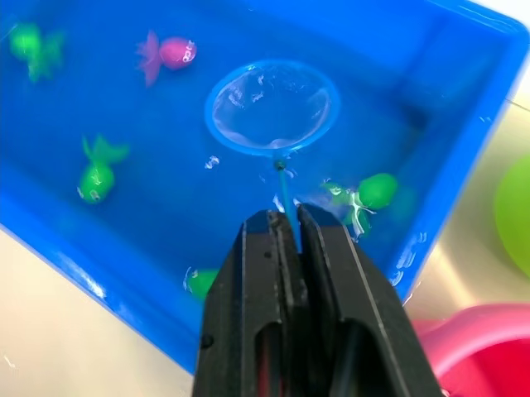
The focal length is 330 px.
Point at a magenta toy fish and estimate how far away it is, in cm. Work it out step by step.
Position in the image: (169, 54)
Opposite edges: (140, 63), (185, 39)
Apparent size = sqrt((185 - 140)**2 + (63 - 39)**2) = 51 px
True size ~ 3.4 cm
Distance from the camera = focal length * true size / apparent size = 330 * 3.4 / 51 = 22.0 cm
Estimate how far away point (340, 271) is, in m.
0.062
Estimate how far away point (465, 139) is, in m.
0.133
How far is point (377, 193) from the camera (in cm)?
16.9
